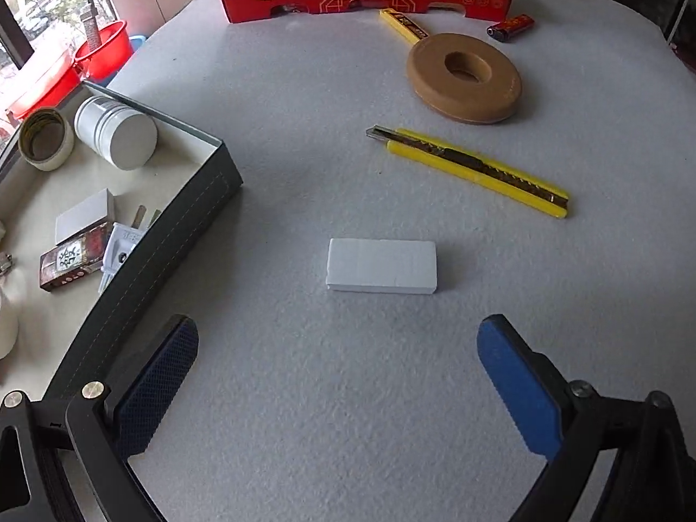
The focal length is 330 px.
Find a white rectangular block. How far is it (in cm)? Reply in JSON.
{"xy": [382, 266], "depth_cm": 14.7}
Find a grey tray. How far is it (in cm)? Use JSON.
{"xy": [172, 227], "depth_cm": 14.8}
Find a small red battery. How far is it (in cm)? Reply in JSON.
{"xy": [511, 27], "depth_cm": 24.5}
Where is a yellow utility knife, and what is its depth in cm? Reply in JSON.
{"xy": [470, 170], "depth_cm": 17.0}
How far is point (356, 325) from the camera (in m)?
0.146
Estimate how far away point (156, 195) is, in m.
0.184
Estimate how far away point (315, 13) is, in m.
0.283
